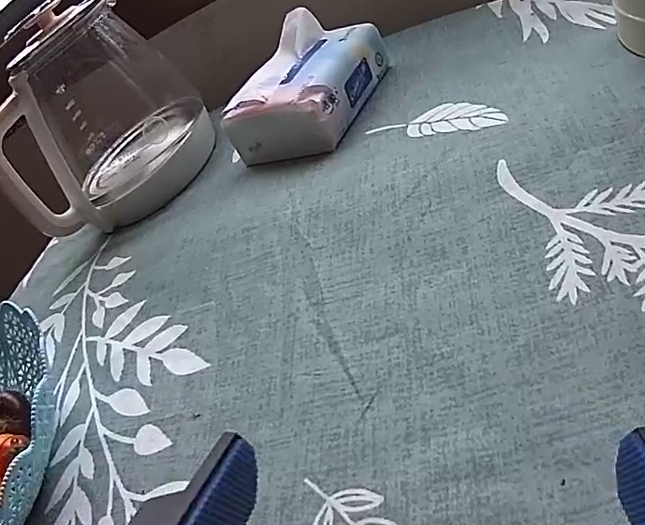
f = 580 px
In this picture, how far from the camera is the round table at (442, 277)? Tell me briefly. Close to 264 mm.
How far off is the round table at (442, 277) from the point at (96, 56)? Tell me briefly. Around 361 mm.
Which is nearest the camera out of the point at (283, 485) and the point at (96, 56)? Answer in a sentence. The point at (283, 485) is in front.
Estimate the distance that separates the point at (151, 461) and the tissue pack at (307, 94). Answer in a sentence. My estimate is 264 mm.
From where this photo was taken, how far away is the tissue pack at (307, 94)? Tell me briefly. About 400 mm.
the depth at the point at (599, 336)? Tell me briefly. Around 198 mm.
